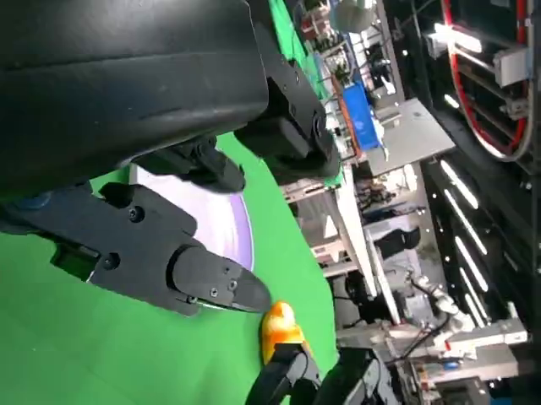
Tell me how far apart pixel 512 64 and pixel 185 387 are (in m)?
5.252

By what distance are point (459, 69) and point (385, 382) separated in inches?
266.44

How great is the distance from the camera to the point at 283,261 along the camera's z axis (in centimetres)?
59.0

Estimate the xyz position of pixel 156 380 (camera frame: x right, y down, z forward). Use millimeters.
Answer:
(-86, 130, 240)

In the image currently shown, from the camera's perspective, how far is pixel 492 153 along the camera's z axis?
5.344 metres

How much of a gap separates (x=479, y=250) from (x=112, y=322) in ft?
21.022

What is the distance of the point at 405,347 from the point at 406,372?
0.766ft

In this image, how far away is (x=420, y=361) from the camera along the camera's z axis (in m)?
2.549

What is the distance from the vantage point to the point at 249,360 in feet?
1.229

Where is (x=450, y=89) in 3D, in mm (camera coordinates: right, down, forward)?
(3224, -2104, 6052)

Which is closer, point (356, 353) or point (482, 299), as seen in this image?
point (356, 353)

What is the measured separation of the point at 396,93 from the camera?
20.294 ft

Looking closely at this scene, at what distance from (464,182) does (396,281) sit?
104.94 inches

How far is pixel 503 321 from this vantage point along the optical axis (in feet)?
7.732

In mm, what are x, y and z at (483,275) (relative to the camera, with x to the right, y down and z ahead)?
(3452, 1193, 5452)

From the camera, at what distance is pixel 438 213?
5.811 m

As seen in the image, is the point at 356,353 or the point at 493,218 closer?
the point at 356,353

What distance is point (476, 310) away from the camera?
5425 millimetres

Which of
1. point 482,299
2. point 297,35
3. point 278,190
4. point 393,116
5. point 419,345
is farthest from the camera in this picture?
point 482,299

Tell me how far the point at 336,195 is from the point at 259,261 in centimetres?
87.1

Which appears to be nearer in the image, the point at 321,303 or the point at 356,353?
the point at 356,353

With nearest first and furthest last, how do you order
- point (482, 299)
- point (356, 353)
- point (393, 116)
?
point (356, 353) → point (393, 116) → point (482, 299)

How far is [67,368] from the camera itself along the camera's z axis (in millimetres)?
183
